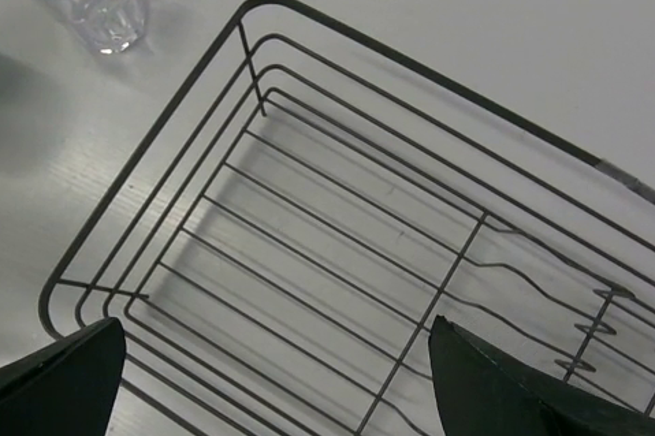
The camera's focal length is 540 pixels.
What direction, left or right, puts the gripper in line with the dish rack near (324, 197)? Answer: Right
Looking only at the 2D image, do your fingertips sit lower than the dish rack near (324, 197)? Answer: Yes
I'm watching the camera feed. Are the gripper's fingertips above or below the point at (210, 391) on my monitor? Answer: Above
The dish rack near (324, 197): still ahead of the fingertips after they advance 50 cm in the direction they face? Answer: No
